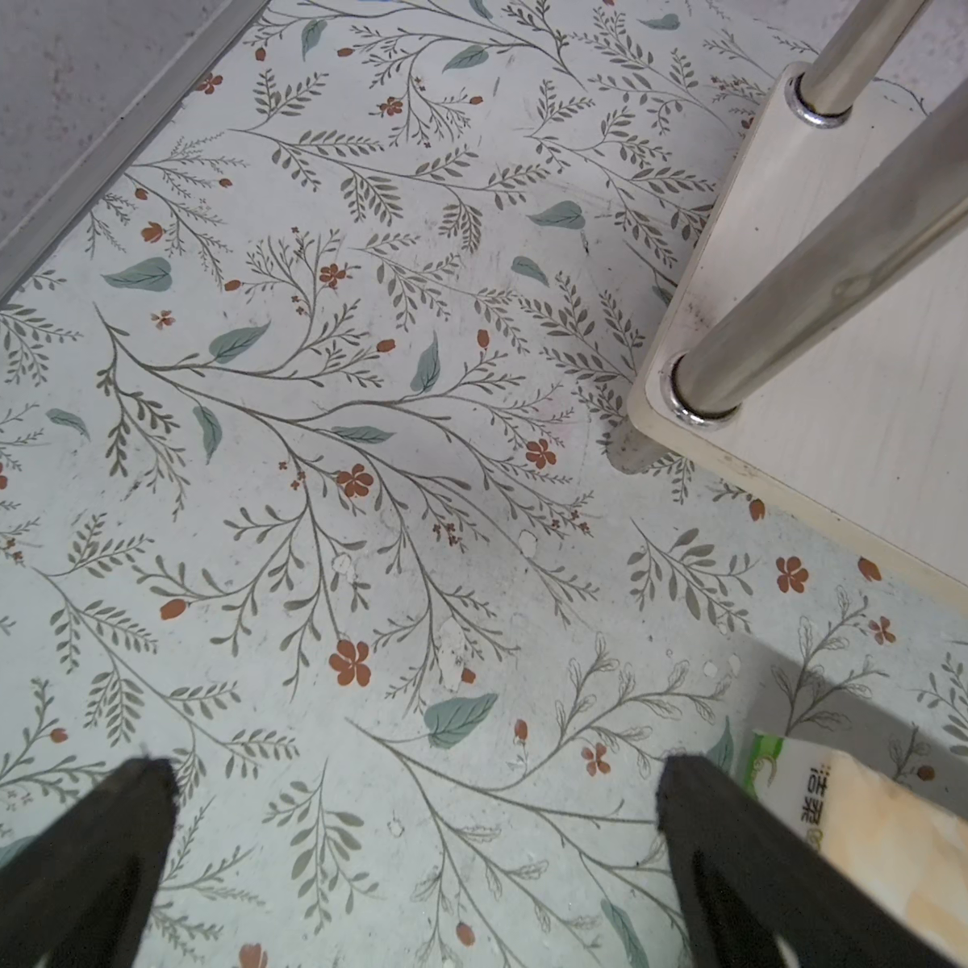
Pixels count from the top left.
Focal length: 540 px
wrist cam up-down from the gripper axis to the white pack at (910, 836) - 8.5 centimeters down
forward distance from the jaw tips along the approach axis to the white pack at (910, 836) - 4.3 centimeters
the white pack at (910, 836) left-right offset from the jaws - 15.3 centimeters to the right
